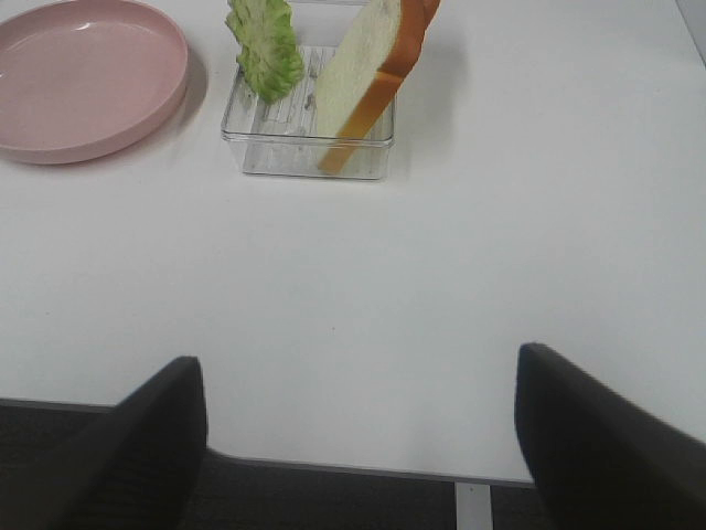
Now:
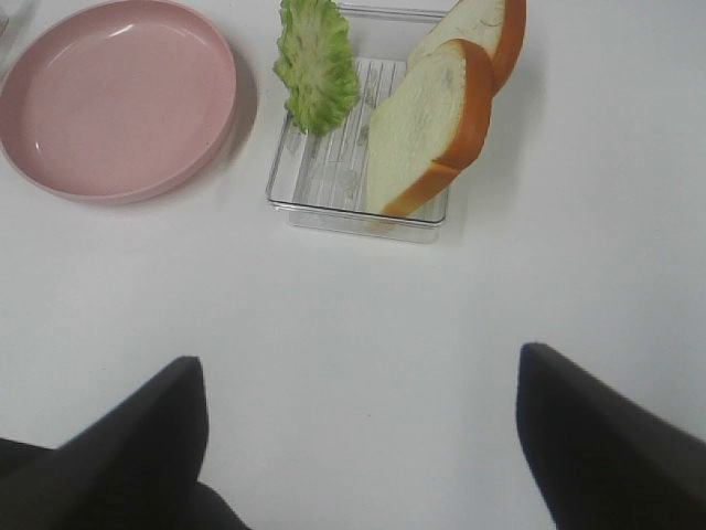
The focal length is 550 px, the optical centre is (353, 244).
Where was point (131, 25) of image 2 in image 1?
[82, 24]
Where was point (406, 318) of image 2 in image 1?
[363, 243]
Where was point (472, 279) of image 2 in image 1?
[422, 207]
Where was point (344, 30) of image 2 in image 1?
[287, 14]
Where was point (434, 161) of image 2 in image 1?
[378, 70]
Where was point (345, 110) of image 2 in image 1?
[292, 83]
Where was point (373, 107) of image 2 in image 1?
[317, 81]
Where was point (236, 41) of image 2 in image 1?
[185, 37]
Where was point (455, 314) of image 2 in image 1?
[409, 236]
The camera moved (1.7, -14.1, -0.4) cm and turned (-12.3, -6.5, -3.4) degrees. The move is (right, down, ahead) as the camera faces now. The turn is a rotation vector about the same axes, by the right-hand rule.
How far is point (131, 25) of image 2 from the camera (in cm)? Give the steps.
Same point in image 1: (82, 24)
Lens distortion: small
Corrected for the turn = (82, 24) rotated by (12.3, 6.5, 3.4) degrees = (147, -128)
Disparity in y = -128 − 25 = -153 px
Pixels from centre = -128 − 244 = -372 px
Depth = (focal length × move down − pixels from centre × move ahead) ÷ disparity = (550 × (-14.1) − (-372) × (-0.4)) ÷ (-153) = (-7755 − 148.8) ÷ (-153) = -7903.8 ÷ (-153) = 51.7 cm
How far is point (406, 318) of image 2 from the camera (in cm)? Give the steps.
Same point in image 1: (363, 243)
Lens distortion: small
Corrected for the turn = (363, 243) rotated by (12.3, 6.5, 3.4) degrees = (431, 125)
Disparity in y = 125 − 318 = -193 px
Pixels from centre = 125 − 244 = -119 px
Depth = (focal length × move down − pixels from centre × move ahead) ÷ disparity = (550 × (-14.1) − (-119) × (-0.4)) ÷ (-193) = (-7755 − 47.6) ÷ (-193) = -7802.6 ÷ (-193) = 40.4 cm
